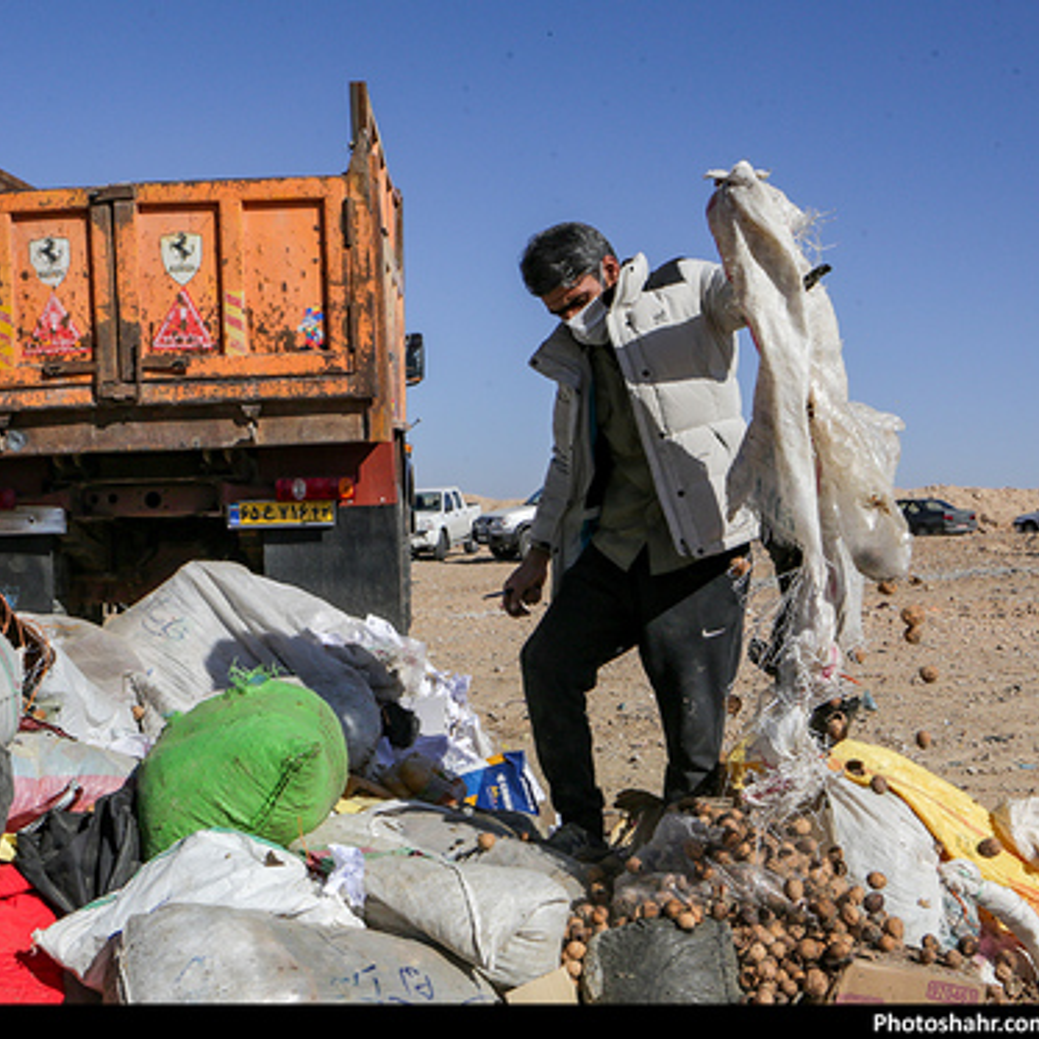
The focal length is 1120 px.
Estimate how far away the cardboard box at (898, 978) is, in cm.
209.2
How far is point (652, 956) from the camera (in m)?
2.201
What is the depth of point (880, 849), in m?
2.322
